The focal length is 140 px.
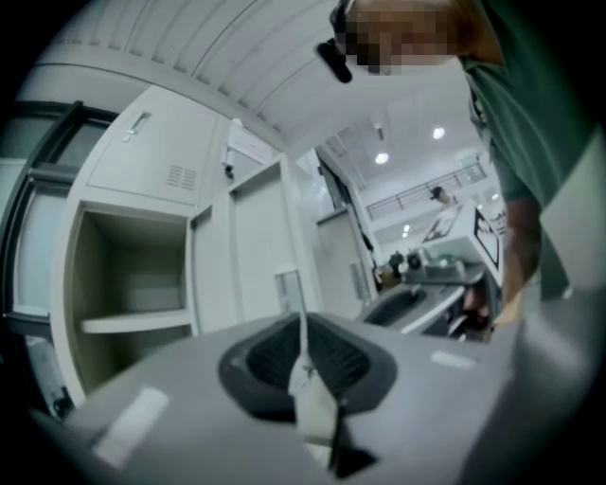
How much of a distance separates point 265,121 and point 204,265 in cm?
183.3

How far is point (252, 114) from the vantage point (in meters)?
1.188

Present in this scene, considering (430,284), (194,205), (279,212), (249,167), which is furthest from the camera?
(249,167)

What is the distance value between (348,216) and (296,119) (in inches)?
68.31

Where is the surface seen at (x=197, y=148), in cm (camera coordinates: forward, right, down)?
(30.8, -30.6, -26.2)

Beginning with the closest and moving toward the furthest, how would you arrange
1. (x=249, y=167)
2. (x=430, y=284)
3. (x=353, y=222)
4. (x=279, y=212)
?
(x=430, y=284) → (x=279, y=212) → (x=353, y=222) → (x=249, y=167)

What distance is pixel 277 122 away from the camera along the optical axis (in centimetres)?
140.4

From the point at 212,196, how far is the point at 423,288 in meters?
0.444

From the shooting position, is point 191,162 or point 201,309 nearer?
point 201,309

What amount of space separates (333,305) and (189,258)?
35.4 centimetres

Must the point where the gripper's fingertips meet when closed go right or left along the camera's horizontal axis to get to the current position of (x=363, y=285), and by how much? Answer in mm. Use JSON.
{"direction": "right", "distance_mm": 134}

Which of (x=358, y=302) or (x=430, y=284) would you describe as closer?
(x=430, y=284)

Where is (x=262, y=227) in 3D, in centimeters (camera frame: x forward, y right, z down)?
(21.6, -6.5, -1.9)

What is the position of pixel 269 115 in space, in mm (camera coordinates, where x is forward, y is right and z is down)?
(1284, -400, -1416)

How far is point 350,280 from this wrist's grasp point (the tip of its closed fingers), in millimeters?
259

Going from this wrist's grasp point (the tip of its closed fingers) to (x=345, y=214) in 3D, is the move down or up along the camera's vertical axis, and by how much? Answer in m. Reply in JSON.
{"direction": "up", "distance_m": 0.123}

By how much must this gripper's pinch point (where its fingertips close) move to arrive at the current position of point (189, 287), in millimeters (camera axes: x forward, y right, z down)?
(118, -234, 41)

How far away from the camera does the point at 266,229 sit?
0.213m

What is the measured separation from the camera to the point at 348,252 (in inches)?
13.95

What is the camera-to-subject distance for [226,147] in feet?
1.307

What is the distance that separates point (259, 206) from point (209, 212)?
12.7 centimetres

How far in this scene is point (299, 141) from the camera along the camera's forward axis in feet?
4.843

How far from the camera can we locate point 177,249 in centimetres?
49.5

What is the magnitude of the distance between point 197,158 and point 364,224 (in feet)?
22.550

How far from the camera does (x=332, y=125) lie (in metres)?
1.301

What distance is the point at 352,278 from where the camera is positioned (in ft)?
1.110

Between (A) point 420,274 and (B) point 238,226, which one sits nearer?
(A) point 420,274
